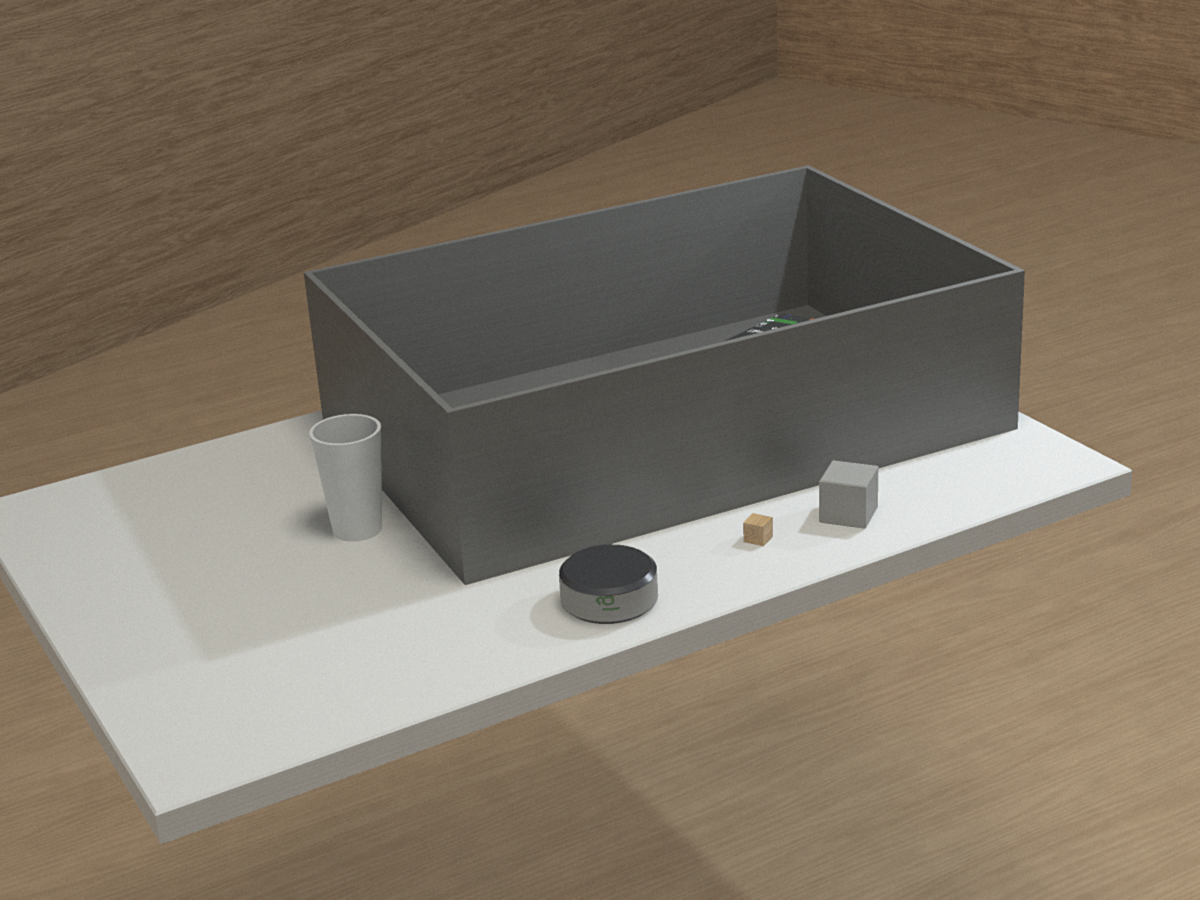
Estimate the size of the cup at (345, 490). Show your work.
Physical size: about 11.7 cm
Edge pixels: (344, 415), (346, 540)
Apparent size = sqrt((346 - 344)^2 + (540 - 415)^2) = 125 px
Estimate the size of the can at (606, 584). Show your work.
Physical size: about 8.4 cm
Edge pixels: (559, 584), (657, 584)
Apparent size = 657 - 559 = 98 px
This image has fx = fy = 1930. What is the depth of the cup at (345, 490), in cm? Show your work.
Distance = focal length * physical size / apparent size = 1930 * 11.7 / 125 = 180.6 cm
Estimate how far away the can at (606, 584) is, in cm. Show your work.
Distance = focal length * physical size / apparent size = 1930 * 8.4 / 98 = 165.4 cm
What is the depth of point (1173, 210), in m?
4.874
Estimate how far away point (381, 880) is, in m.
2.652
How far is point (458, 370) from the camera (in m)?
2.084
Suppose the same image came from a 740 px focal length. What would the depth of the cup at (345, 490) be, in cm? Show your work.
Distance = focal length * physical size / apparent size = 740 * 11.7 / 125 = 69.3 cm
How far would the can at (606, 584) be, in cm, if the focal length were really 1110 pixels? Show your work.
Distance = focal length * physical size / apparent size = 1110 * 8.4 / 98 = 95.1 cm
